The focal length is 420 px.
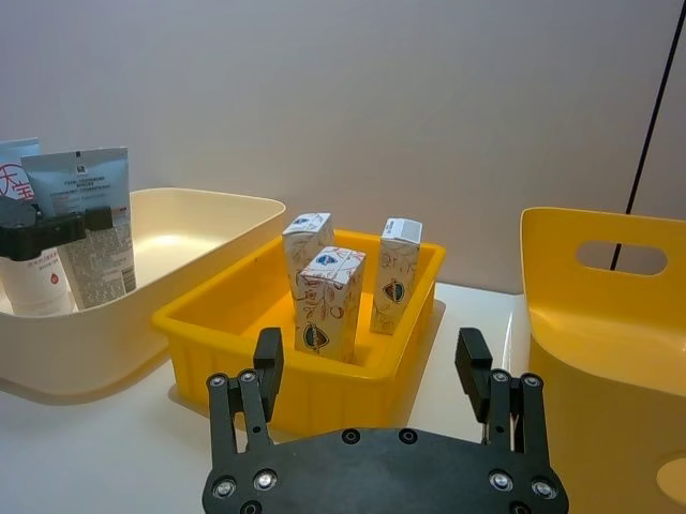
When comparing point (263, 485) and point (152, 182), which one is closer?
point (263, 485)

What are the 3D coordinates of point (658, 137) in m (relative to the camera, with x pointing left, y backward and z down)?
(-0.304, -0.404, -0.116)

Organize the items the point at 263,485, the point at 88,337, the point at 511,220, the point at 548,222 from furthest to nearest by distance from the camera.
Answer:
the point at 511,220 > the point at 548,222 > the point at 88,337 > the point at 263,485

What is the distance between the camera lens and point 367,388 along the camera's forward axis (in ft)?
0.80

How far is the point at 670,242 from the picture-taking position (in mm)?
399

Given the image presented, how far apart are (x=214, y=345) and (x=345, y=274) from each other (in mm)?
100

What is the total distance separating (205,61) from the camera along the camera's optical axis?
544mm

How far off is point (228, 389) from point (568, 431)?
0.16m

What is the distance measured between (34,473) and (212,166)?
1.407 feet

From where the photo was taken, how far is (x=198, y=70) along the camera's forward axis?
55.1cm

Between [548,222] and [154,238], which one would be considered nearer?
[548,222]

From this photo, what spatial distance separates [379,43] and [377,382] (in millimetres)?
378

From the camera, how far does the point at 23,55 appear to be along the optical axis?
25.21 inches

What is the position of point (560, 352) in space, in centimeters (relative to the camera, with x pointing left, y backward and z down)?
(-20.8, -40.4, 9.2)

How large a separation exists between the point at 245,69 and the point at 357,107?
0.15 meters

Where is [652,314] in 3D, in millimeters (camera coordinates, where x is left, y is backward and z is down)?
(-310, -421, 58)

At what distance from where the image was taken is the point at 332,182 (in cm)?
54.1

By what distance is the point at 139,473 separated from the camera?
0.26 m

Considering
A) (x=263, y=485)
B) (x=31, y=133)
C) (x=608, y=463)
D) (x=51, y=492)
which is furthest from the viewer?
(x=31, y=133)

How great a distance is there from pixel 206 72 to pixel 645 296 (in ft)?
1.89

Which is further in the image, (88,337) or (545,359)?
(88,337)

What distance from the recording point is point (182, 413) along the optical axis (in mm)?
311

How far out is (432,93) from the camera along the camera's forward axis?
46.0cm
